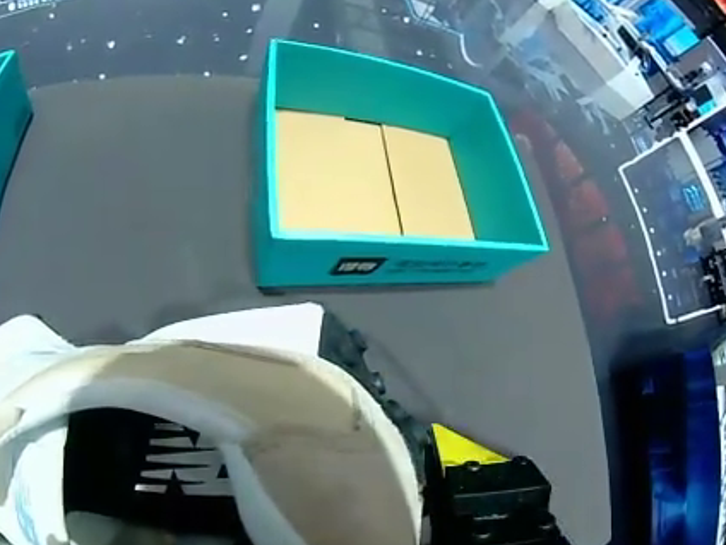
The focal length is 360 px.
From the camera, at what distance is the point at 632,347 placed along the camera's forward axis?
6.615 feet

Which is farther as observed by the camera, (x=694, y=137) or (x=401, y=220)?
(x=694, y=137)

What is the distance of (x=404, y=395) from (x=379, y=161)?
359 mm

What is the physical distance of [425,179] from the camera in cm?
59.6

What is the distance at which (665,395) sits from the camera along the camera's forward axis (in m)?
1.392

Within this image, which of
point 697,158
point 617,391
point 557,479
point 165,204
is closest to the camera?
point 165,204

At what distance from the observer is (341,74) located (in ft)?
1.570

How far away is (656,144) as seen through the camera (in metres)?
4.080

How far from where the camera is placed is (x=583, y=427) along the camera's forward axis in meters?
0.561

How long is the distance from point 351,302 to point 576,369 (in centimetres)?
47.0

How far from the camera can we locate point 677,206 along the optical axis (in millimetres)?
3595

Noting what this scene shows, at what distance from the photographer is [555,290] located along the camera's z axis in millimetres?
648

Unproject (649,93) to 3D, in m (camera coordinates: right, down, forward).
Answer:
(4.431, -3.010, 3.920)

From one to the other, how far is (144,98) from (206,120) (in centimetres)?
12.3

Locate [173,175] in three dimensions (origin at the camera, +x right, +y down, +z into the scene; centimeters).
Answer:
(-26.0, -13.4, 43.8)

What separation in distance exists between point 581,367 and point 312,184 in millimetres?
602

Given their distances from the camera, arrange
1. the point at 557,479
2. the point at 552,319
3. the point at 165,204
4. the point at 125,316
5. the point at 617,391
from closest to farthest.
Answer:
the point at 125,316
the point at 165,204
the point at 557,479
the point at 552,319
the point at 617,391

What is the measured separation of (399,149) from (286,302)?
1.077ft

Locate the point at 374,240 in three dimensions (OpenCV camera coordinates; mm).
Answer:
(11, -31, 352)

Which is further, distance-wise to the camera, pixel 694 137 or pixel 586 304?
pixel 694 137

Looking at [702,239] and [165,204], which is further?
[702,239]

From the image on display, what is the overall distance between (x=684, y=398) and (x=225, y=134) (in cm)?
221.9

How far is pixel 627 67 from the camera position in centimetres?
362.7
